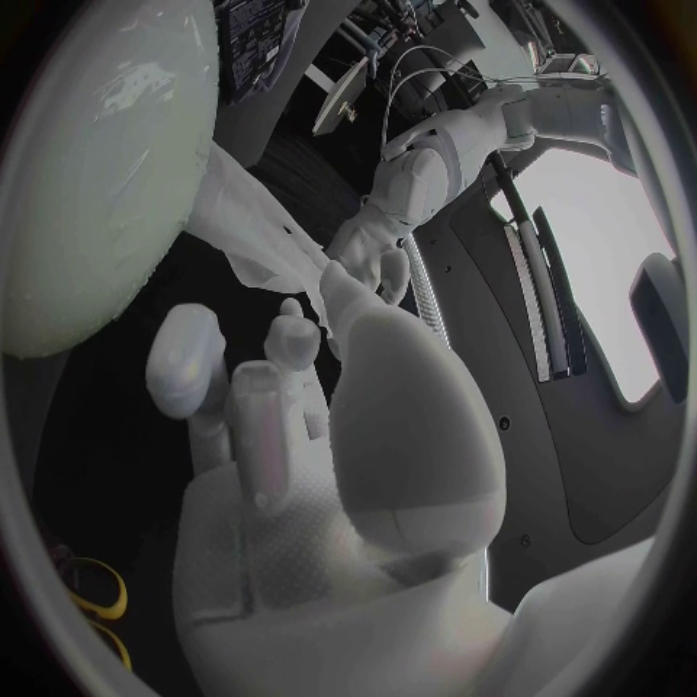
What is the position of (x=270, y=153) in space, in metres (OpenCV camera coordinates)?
(-0.523, -1.134, 1.098)

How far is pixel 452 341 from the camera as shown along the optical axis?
58.03 inches

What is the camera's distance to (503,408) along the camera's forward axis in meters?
1.031

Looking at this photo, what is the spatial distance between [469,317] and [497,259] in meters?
0.520

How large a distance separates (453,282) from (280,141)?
6.157 feet

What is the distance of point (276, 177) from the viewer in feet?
3.404

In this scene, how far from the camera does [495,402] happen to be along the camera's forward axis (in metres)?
1.080

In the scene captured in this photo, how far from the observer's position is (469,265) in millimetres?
1554

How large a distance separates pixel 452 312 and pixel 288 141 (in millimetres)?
1953

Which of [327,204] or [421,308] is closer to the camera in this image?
[327,204]

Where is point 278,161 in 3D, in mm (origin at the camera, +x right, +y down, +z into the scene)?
(-467, -1074, 1124)

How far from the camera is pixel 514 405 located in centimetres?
97.8

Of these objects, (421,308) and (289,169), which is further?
(421,308)

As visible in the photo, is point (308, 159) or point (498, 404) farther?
point (308, 159)

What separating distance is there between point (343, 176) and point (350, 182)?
0.102 metres

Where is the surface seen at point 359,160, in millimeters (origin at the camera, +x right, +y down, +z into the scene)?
(186, -1700, 1828)

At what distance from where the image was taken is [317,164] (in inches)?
62.00

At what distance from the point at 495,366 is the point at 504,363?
67 mm

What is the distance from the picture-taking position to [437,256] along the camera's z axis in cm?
190.3

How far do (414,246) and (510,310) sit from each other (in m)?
1.404

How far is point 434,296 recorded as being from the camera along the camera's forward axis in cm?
177.3
